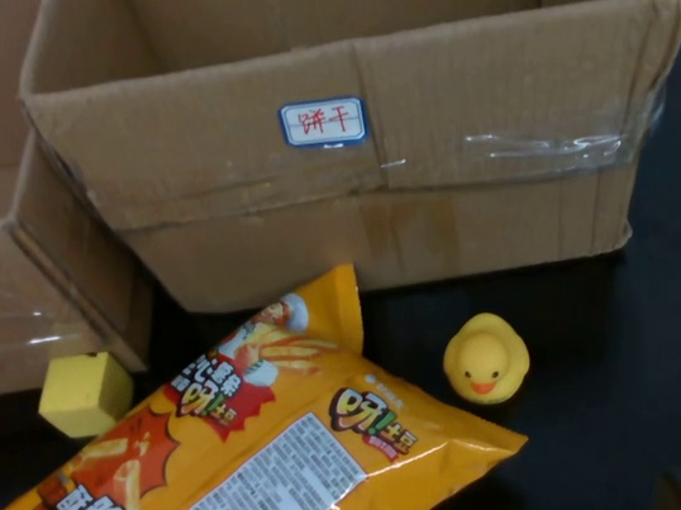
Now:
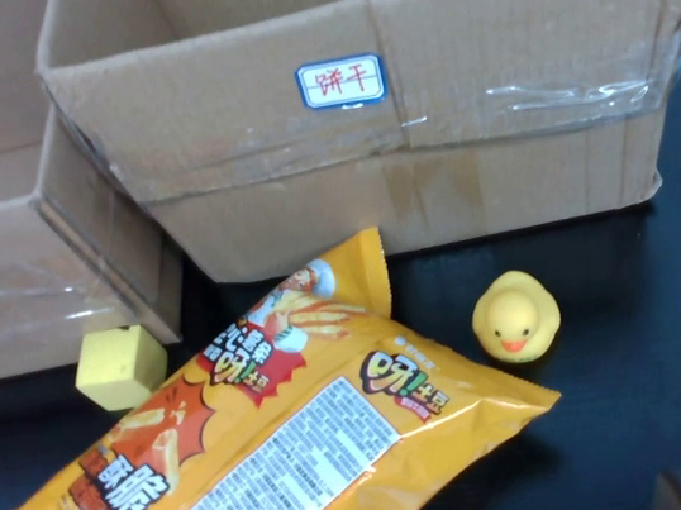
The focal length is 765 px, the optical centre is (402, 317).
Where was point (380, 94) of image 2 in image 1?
[361, 135]
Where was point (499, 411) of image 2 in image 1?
[466, 453]
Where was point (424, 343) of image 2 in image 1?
[394, 382]
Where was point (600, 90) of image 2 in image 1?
[575, 142]
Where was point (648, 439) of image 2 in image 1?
[612, 486]
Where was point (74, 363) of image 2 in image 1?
[38, 388]
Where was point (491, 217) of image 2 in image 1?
[465, 259]
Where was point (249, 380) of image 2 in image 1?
[217, 413]
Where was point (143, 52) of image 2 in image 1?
[128, 83]
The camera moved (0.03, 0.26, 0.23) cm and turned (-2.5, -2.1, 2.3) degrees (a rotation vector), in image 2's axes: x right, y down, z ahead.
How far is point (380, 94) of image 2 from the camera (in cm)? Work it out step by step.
In image 1: (361, 135)
Lens distortion: small
Corrected for the turn = (361, 135) rotated by (2.5, 2.1, -2.3) degrees = (381, 101)
Parallax in y = 101 − 94 = 7 px, too small to triangulate
Depth ≈ 35.2 cm
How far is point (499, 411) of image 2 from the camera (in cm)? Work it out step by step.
In image 1: (466, 453)
Lens distortion: small
Corrected for the turn = (466, 453) rotated by (2.5, 2.1, -2.3) degrees = (499, 416)
Parallax in y = 416 − 411 = 5 px, too small to triangulate
Depth ≈ 36.4 cm
